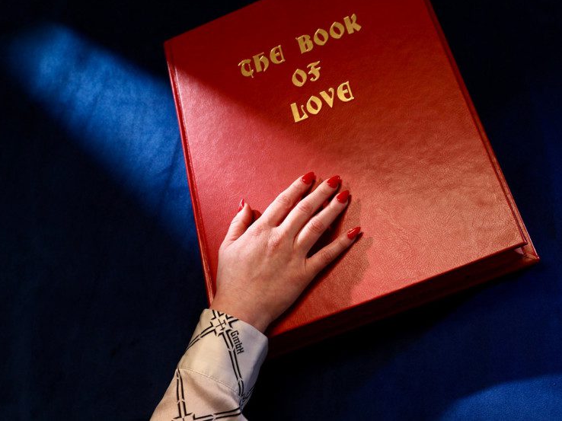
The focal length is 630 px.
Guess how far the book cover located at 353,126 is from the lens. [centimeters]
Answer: I'd estimate 63.0 centimeters.
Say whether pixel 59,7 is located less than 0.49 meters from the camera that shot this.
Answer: no
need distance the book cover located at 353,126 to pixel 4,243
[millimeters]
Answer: 468 millimeters or so.
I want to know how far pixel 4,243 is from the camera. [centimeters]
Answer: 77.1 centimeters, roughly.
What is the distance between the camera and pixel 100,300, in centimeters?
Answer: Estimated at 70.5 centimeters.
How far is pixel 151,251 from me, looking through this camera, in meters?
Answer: Around 0.718 meters.
